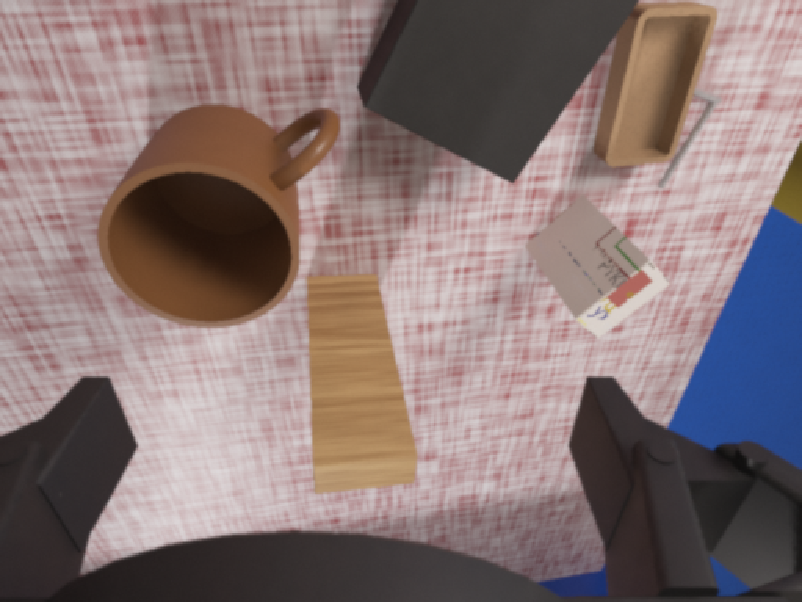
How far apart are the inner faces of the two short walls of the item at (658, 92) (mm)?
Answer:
85
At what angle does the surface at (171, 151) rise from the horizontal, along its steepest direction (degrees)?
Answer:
90
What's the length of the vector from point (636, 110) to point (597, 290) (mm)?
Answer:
126
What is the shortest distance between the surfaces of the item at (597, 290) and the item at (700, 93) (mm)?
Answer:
44
